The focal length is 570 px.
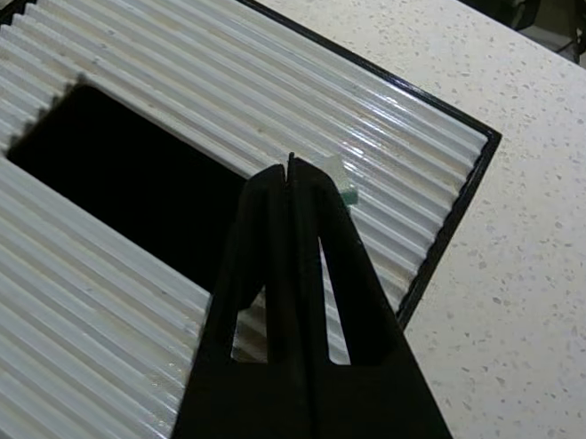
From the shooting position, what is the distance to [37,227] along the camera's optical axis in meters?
0.126

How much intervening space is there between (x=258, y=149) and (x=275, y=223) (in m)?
0.039

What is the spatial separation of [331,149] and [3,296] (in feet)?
0.276

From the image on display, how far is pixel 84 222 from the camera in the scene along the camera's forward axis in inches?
5.06

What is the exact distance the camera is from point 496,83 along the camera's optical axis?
375 millimetres

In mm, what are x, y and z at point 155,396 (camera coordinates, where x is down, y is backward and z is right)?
(36, -115, -28)

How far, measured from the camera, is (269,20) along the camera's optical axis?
16.3 centimetres

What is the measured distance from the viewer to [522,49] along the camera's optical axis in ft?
1.290

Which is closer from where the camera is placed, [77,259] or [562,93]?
[77,259]

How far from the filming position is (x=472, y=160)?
0.153m

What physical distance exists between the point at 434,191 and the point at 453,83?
24.5 cm

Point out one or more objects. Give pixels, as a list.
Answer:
- tissue box [167,175]

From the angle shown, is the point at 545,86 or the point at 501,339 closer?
the point at 501,339

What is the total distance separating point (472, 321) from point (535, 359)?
35 millimetres

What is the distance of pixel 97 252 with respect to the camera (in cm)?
12.6

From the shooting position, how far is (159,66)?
0.496 feet

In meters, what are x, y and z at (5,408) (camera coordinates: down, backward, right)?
(0.037, -0.109, -0.056)

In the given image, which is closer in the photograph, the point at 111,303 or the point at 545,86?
the point at 111,303
